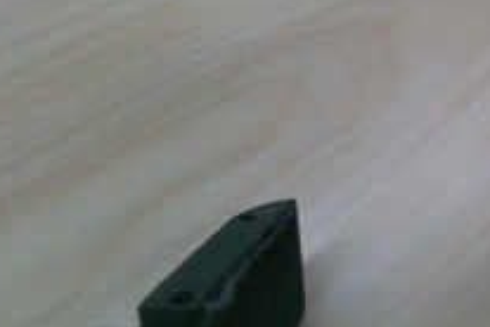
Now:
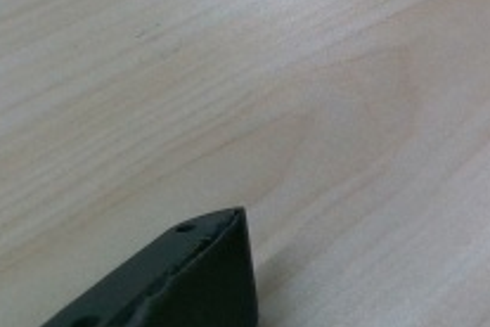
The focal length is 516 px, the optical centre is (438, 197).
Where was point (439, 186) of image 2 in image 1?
[415, 149]
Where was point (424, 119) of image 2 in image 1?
[404, 88]
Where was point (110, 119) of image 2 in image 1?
[106, 68]
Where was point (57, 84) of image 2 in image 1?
[48, 29]
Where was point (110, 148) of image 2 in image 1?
[108, 96]
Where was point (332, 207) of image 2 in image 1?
[322, 163]
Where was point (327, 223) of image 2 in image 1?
[318, 177]
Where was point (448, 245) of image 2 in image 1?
[423, 200]
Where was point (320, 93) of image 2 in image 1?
[309, 58]
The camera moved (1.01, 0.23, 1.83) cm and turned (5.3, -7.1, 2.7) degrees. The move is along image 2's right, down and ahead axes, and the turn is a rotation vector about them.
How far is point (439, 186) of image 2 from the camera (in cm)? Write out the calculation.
Same point in image 1: (415, 149)
Lens distortion: small
Corrected for the turn = (415, 149) rotated by (-5.3, 7.1, -2.7) degrees = (478, 196)
Parallax in x = 478 - 439 = 39 px
Pixels from centre = 478 - 438 = 40 px
Depth = (focal length * move right - pixels from centre * move ahead) / parallax = (516 * 1.01 - 40 * 1.83) / 39 = (521.16 - 73.2) / 39 = 447.96 / 39 = 11.5 cm
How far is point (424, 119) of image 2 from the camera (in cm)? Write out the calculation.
Same point in image 1: (404, 88)
Lens distortion: small
Corrected for the turn = (404, 88) rotated by (-5.3, 7.1, -2.7) degrees = (464, 137)
Parallax in x = 464 - 424 = 40 px
Pixels from centre = 464 - 438 = 26 px
Depth = (focal length * move right - pixels from centre * move ahead) / parallax = (516 * 1.01 - 26 * 1.83) / 40 = (521.16 - 47.58) / 40 = 473.58 / 40 = 11.8 cm
